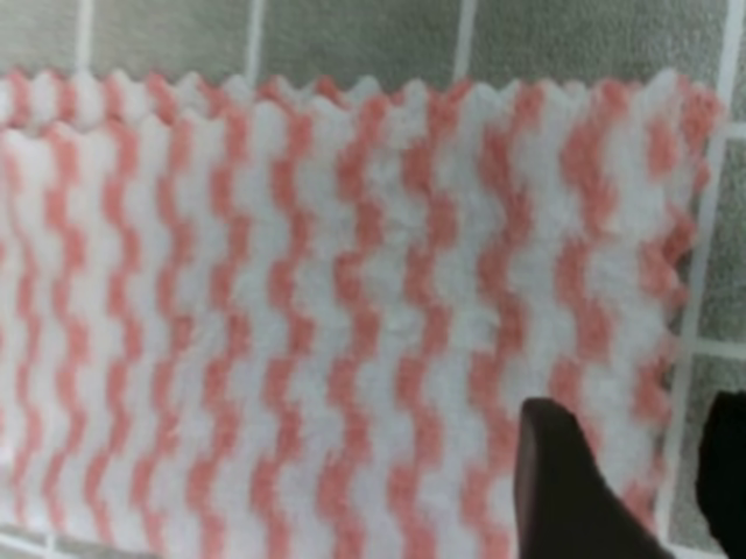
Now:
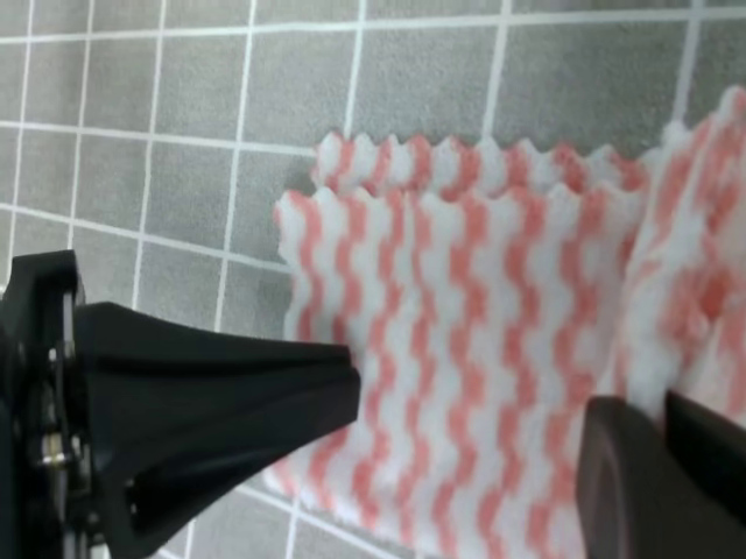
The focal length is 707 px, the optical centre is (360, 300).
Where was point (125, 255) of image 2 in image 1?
out of view
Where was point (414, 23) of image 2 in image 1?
out of view
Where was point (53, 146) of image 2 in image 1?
out of view
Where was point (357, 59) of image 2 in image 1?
out of view
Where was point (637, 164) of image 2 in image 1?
[220, 91]
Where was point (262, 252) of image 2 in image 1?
out of view
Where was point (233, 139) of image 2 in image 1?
out of view
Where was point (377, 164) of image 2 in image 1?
out of view
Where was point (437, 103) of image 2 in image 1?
[33, 34]
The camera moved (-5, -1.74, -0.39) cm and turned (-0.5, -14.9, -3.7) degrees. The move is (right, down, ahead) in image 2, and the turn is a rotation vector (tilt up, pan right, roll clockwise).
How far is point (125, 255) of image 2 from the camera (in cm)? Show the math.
Same point in image 1: out of view, so can't triangulate
Estimated depth ≈ 28.2 cm
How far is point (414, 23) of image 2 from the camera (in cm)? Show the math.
Same point in image 1: out of view, so can't triangulate
Estimated depth ≈ 20.0 cm
